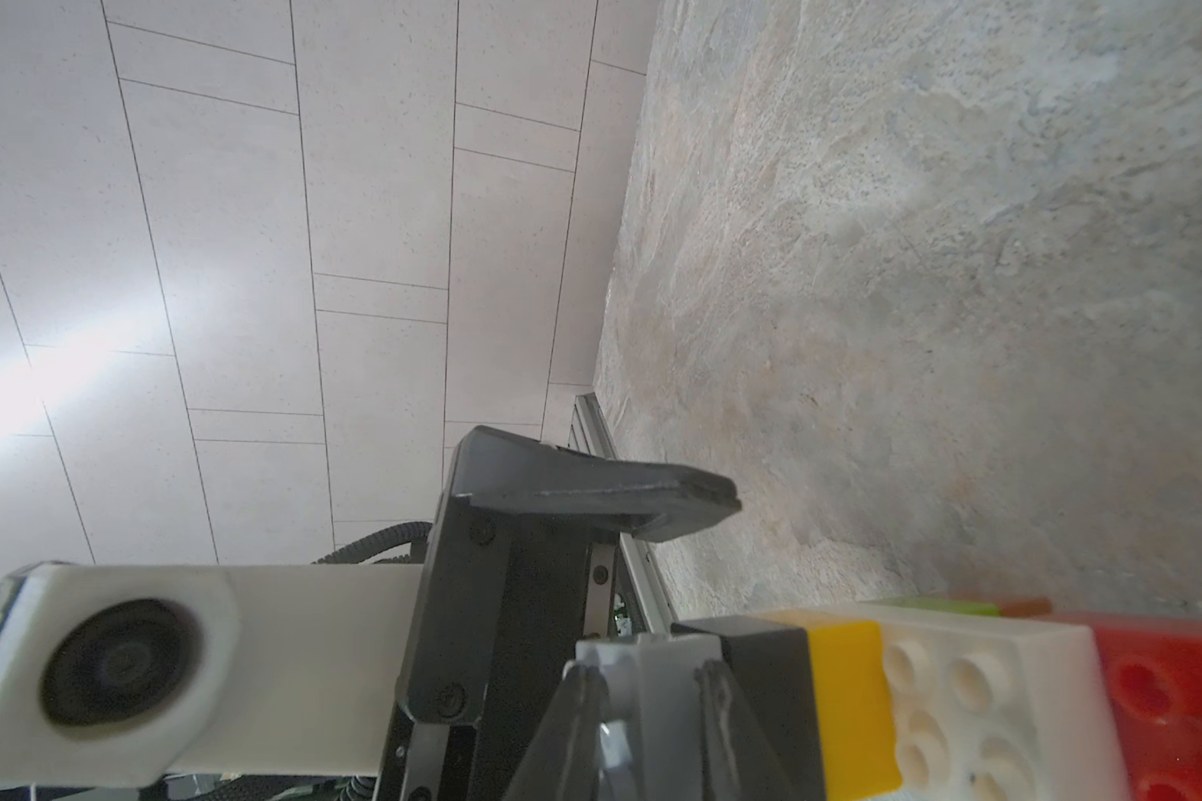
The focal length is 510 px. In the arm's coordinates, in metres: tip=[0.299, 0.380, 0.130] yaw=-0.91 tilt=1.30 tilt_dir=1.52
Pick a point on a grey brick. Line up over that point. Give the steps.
Grey brick: at (643, 652)
Spot straight below the gripper: (1065, 641)
Error right in the image ≈ -0.010 m
Error up in the image ≈ 0.004 m
Image right, in the arm's axes = (cos(yaw), sin(yaw)) = (cos(-0.91), sin(-0.91)) = (0.614, -0.790)
Image up, in the arm's axes = (-sin(yaw), cos(yaw)) = (0.790, 0.614)
Move = error right · image right + error up · image up = -0.010 · (0.614, -0.790) + 0.004 · (0.790, 0.614) = (-0.003, 0.010) m
New position = tip + move = (0.299, 0.380) + (-0.003, 0.010) = (0.296, 0.390) m
Distance to move = √((-0.003)² + 0.010²) = 0.010 m
Lined up before the move (within 0.02 m)? 0.010 < 0.02, so yes
